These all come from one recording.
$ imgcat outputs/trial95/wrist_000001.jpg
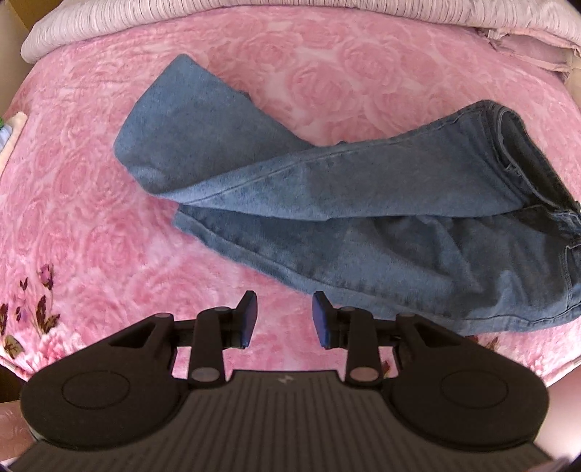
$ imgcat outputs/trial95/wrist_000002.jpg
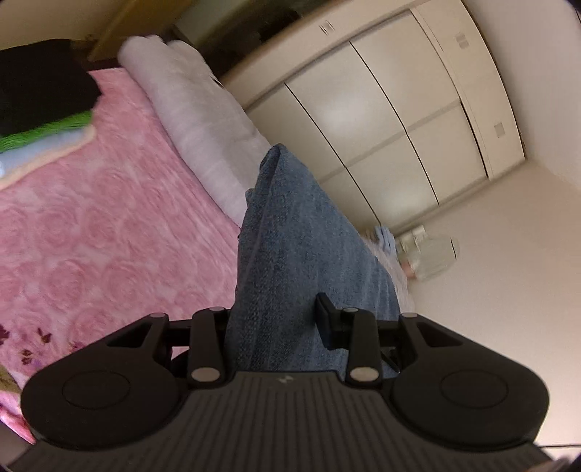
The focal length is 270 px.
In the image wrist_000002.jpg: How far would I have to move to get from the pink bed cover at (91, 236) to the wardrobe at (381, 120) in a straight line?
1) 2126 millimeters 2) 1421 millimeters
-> 1
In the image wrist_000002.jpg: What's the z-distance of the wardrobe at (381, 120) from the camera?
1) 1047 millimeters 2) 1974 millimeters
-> 2
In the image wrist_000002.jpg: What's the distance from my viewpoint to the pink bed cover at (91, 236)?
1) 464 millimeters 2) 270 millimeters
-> 1
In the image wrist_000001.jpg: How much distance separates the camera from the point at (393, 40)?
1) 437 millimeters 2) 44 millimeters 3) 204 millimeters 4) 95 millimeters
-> 1
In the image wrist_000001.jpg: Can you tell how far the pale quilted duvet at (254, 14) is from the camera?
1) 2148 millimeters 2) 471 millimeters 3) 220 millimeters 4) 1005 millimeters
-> 2
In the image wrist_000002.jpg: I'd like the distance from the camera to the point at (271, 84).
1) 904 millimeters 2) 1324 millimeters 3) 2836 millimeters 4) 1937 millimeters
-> 4
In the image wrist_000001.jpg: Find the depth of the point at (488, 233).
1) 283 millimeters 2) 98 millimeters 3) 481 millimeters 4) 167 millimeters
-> 1
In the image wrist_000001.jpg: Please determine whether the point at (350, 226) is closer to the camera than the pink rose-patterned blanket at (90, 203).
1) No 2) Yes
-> 2
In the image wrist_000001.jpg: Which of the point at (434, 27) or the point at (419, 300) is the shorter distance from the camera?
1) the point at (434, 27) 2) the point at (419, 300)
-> 2
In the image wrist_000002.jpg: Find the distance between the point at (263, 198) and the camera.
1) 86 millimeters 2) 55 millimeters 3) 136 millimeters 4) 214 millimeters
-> 3
